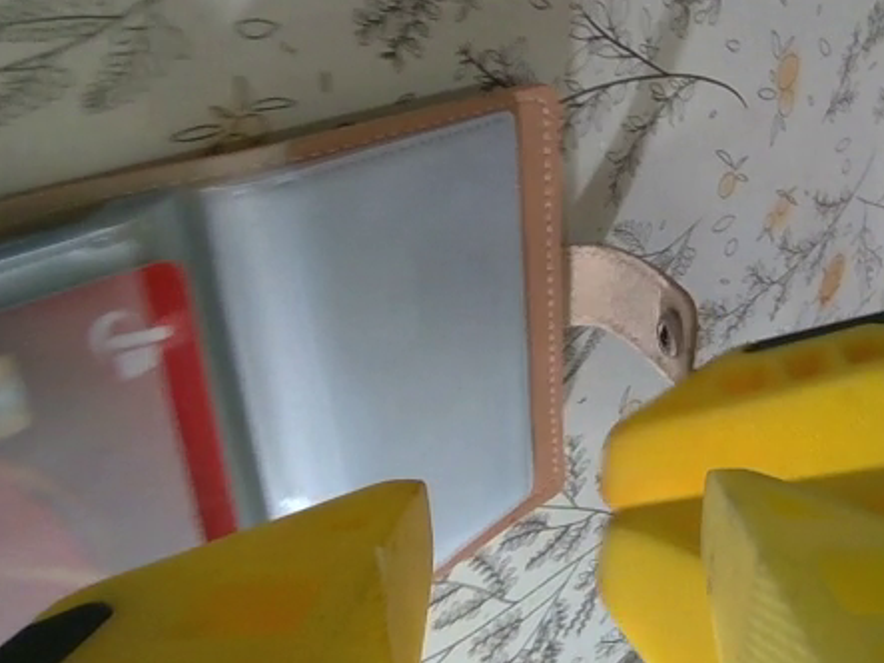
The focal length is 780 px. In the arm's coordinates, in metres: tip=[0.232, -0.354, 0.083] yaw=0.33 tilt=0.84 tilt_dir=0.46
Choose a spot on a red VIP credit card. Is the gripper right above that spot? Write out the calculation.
Red VIP credit card: pixel (64, 458)
Spot straight below the gripper: (320, 362)
Offset right in the image ≈ -0.039 m
Offset up in the image ≈ 0.004 m
Image right, in the arm's axes = (cos(yaw), sin(yaw)) = (cos(0.33), sin(0.33)) = (0.946, 0.324)
Image up, in the arm's axes = (-sin(yaw), cos(yaw)) = (-0.324, 0.946)
Move = offset right * image right + offset up * image up = -0.039 * (0.946, 0.324) + 0.004 * (-0.324, 0.946) = (-0.038, -0.009) m
New position = tip + move = (0.232, -0.354) + (-0.038, -0.009) = (0.194, -0.363) m
Length of the move = sqrt((-0.038)^2 + (-0.009)^2) = 0.039 m
Lined up (within 0.02 m)? 0.039 >= 0.02, so no
